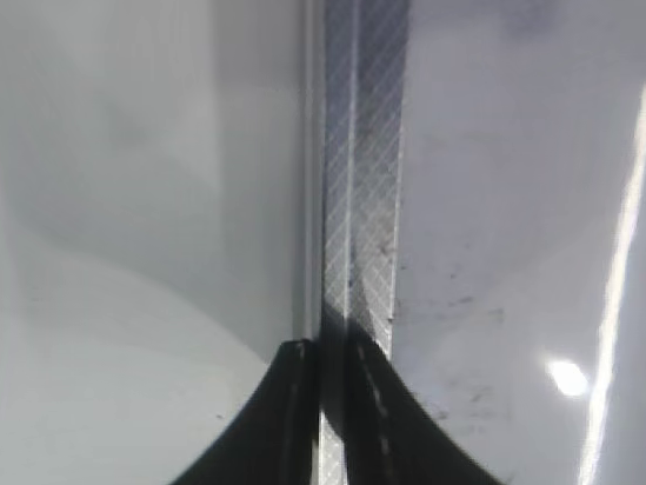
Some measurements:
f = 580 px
Between the frame strip at (360,145) and the surface at (601,433), the nearer to the camera turns out to be the frame strip at (360,145).
Between the surface at (105,167) and the surface at (631,254), the nearer to the camera turns out to be the surface at (105,167).
Between the surface at (148,354) and the surface at (341,8), the nearer to the camera turns out to be the surface at (341,8).
The distance from the frame strip at (360,145) to the surface at (601,433) is 9.8 cm.
Measured from the camera, the surface at (630,52) is 11.2 cm away.
The surface at (630,52) and the surface at (105,167) are 10.1 cm apart.
The image puts the surface at (301,174) at a depth of 11.5 cm.
The surface at (301,174) and the surface at (341,8) sit about 3.2 cm from each other.
